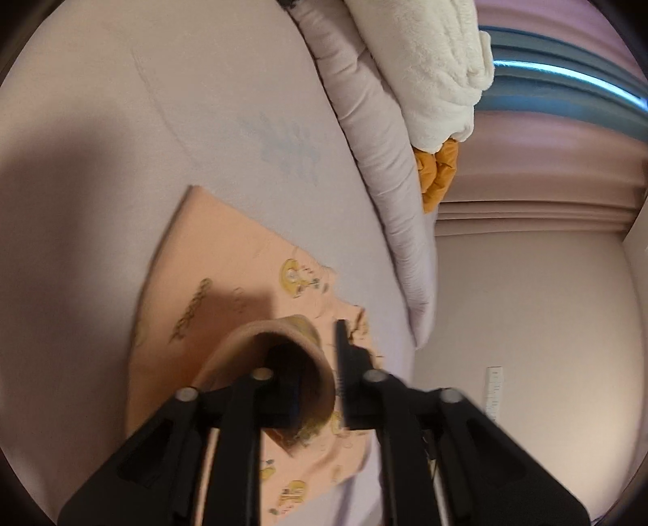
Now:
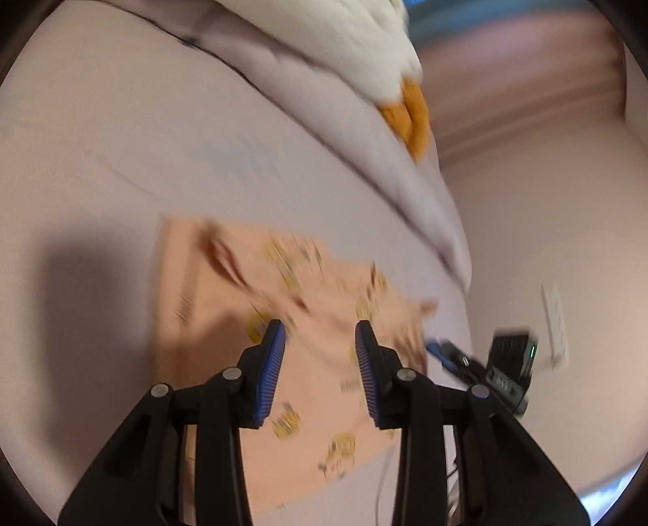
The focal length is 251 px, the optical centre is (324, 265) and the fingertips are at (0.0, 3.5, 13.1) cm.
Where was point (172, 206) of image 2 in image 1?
[205, 179]
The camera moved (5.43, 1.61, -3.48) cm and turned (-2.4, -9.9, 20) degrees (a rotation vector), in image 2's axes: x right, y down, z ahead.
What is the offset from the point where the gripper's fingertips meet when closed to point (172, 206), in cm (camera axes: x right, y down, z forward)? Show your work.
Match in image 1: (205, 179)
Lens distortion: too large to triangulate
Depth ≈ 15.4 cm
Right of the camera ≈ -11.0 cm
Down from the camera ≈ -4.3 cm
From the fingertips = (right, down, depth) - fingertips = (-11.0, -4.3, 15.4) - (0.0, 3.5, 13.1) = (-11.0, -7.8, 2.3) cm
Would closing now pinch that exact spot? no
